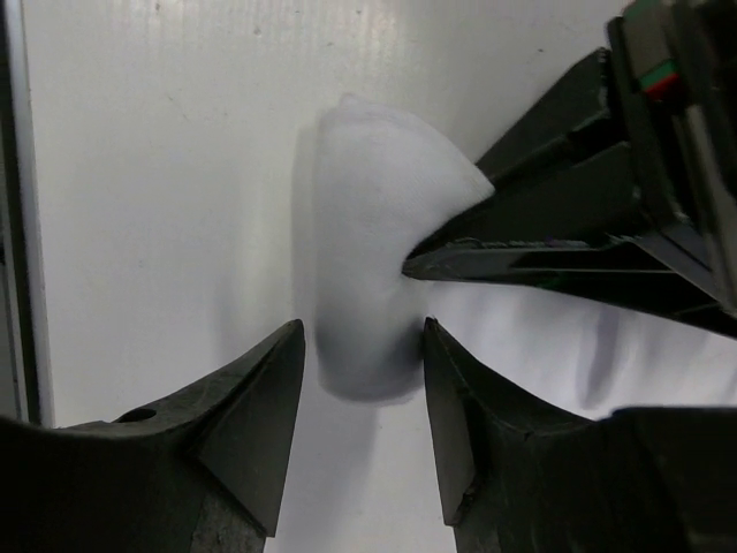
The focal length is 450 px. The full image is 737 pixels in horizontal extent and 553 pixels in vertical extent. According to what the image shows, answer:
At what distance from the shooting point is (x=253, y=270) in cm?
15.8

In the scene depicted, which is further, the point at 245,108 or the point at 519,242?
the point at 245,108

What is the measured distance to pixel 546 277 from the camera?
14.4cm

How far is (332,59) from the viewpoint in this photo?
0.462ft

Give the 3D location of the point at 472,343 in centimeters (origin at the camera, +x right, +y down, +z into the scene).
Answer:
(4.0, 2.9, 18.9)

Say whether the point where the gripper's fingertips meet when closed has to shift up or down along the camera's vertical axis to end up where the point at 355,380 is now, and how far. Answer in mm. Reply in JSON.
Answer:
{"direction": "down", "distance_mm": 22}

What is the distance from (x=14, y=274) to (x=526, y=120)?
16.2cm

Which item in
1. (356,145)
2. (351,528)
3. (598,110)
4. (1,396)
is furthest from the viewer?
(351,528)

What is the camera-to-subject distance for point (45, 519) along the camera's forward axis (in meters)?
0.040

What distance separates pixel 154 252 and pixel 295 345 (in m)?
0.059

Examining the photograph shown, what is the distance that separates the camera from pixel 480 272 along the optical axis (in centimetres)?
14.4

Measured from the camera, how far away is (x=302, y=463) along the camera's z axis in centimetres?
19.1

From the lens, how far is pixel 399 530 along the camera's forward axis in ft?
0.712

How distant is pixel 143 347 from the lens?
0.159 meters

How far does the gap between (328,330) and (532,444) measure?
0.129 metres

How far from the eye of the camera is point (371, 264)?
0.148 m

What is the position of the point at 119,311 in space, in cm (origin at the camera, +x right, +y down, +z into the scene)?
(-8.8, 1.3, 15.3)

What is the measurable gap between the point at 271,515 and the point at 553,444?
8.5cm

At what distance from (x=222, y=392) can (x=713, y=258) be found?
9.4cm

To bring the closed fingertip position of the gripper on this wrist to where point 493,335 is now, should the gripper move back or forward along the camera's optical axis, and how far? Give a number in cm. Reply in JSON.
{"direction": "forward", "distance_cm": 4.1}

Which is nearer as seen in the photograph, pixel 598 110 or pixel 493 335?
pixel 598 110

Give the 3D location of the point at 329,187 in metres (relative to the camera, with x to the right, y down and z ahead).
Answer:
(-0.015, -0.027, 0.143)

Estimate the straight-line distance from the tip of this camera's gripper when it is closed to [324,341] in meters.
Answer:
0.026

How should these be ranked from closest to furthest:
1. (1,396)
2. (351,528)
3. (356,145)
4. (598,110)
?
1. (598,110)
2. (356,145)
3. (1,396)
4. (351,528)

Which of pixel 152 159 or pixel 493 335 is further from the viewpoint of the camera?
pixel 493 335

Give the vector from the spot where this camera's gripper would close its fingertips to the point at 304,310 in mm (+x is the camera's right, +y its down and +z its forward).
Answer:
(-22, -5, 18)
